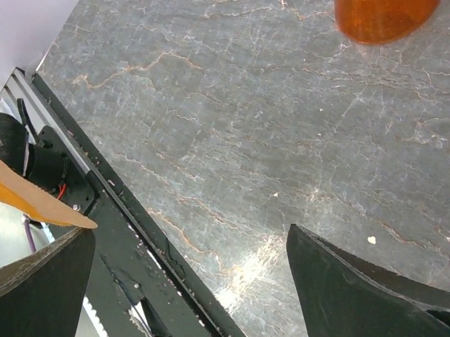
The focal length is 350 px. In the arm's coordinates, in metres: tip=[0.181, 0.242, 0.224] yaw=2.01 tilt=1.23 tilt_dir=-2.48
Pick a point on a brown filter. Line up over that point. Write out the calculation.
Brown filter: at (376, 22)
Where the gripper would land: (311, 264)
Gap right in the picture ≈ 0.087 m
Gap up in the picture ≈ 0.214 m
Picture right, in the arm's axes = (cos(yaw), sin(yaw)) = (cos(2.01), sin(2.01)) = (-0.425, 0.905)
Picture up, in the arm's axes = (-sin(yaw), cos(yaw)) = (-0.905, -0.425)
Move = gap right × picture right + gap up × picture up = 0.087 × (-0.425, 0.905) + 0.214 × (-0.905, -0.425) = (-0.231, -0.012) m
Target = tip + move = (0.181, 0.242) + (-0.231, -0.012) = (-0.050, 0.230) m
Length of the move = √((-0.231)² + (-0.012)²) = 0.231 m
Lined up before moving (within 0.02 m)? 0.231 ≥ 0.02, so no
